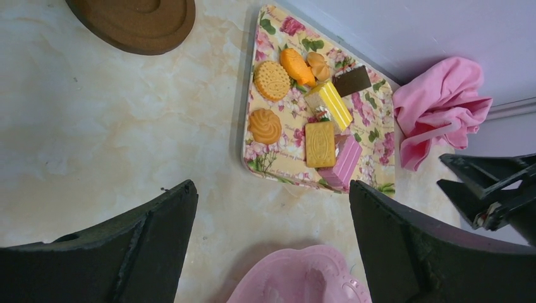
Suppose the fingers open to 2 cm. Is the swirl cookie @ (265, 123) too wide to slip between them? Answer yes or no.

Yes

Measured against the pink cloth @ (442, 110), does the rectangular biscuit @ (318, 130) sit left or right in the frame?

Left

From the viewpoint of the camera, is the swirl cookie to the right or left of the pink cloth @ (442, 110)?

Left

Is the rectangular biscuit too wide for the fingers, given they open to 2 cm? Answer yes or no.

Yes

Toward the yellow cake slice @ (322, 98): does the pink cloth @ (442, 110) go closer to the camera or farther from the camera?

Closer

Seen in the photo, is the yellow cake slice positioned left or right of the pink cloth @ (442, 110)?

Left

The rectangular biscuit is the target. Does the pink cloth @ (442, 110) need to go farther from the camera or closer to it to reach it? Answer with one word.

Closer

